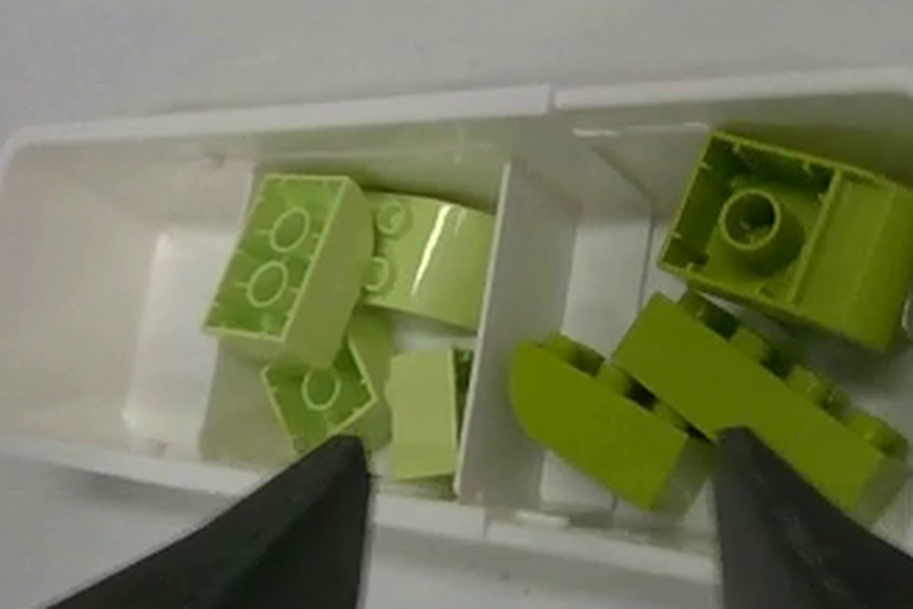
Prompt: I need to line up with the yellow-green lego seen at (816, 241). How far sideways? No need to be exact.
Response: 5cm to the right.

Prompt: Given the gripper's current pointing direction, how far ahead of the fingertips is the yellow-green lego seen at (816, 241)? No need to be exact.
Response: 7cm.

